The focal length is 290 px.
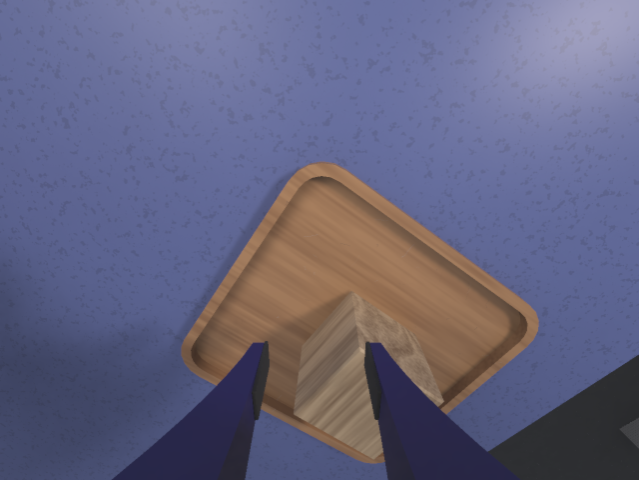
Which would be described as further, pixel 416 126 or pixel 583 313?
pixel 583 313

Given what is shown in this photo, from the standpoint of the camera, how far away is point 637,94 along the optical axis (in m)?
0.14

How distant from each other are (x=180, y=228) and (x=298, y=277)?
76 millimetres

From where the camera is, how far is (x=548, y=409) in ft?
0.69

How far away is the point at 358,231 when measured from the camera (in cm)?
16.7

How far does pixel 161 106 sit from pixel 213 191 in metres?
0.05

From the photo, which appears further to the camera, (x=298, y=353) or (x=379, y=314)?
(x=298, y=353)

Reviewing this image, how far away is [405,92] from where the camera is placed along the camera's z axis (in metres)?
0.14

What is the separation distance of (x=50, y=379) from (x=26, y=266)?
0.306 feet

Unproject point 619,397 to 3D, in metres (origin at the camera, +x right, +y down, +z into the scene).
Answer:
(1.390, 0.729, 1.355)

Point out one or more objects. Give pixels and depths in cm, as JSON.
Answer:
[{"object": "tray", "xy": [367, 261], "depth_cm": 17.3}, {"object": "block", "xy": [342, 372], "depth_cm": 13.5}]

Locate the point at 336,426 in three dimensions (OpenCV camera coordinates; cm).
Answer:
(0.9, 9.4, 14.7)

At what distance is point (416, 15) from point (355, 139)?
5.9 centimetres

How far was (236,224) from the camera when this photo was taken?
0.561ft

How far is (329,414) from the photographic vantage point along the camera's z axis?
14.5cm

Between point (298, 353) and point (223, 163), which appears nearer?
point (223, 163)

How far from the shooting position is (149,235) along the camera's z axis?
0.17 metres

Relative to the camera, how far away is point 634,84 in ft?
0.46
